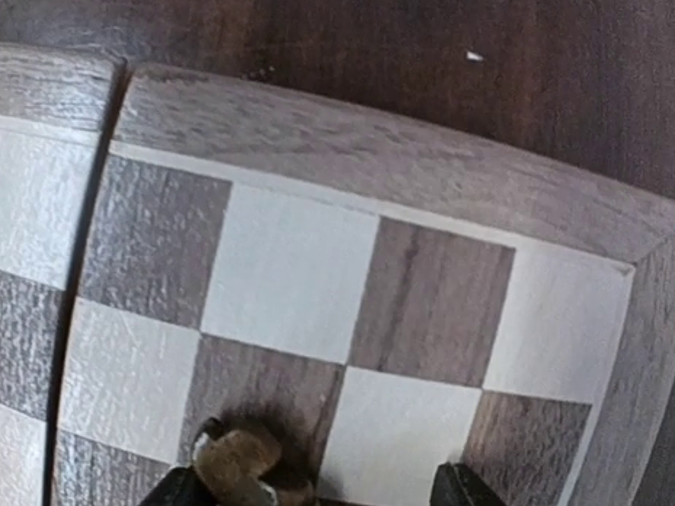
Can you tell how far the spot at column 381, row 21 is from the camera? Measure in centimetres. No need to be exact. 12 cm.
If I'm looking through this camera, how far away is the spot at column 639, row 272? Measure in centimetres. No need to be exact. 10 cm.
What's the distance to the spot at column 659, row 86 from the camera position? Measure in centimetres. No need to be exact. 13 cm.
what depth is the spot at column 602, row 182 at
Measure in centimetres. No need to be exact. 10 cm.
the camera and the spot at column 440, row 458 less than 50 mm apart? No.
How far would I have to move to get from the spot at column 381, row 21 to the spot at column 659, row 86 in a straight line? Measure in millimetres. 92 mm.
